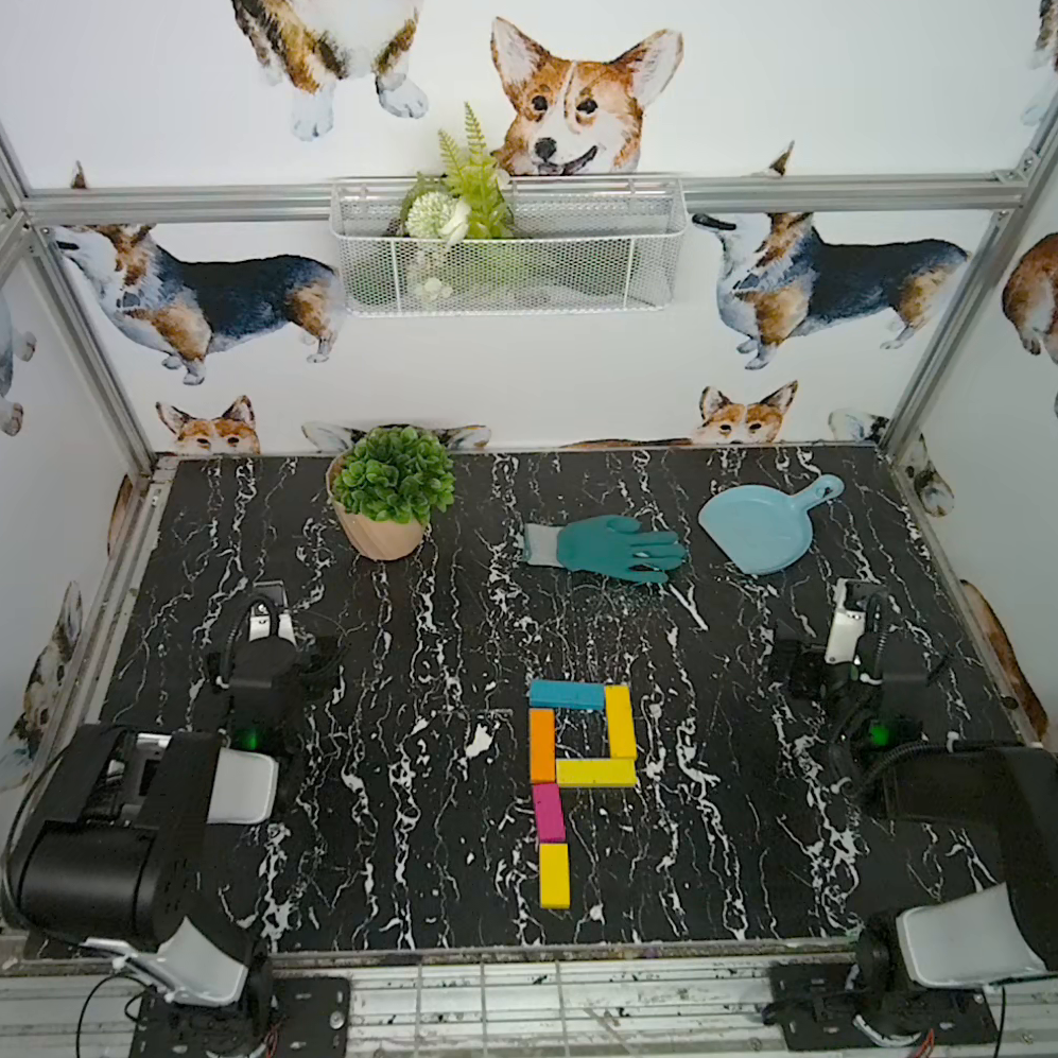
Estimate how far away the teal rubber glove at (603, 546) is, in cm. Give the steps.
Edge pixels: (522, 533), (684, 558)
Physical size ≈ 22.8 cm
Size in pixels = √((684 - 522)² + (558 - 533)²) = 164 px
Focal length ≈ 790 px
Depth = focal length · physical size / size in pixels = 790 · 22.8 / 164 = 109.8 cm
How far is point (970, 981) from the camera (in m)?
0.58
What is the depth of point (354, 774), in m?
0.91
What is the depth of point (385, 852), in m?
0.86
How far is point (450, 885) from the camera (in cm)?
83.5
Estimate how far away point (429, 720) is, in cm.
95.6
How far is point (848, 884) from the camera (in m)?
0.83
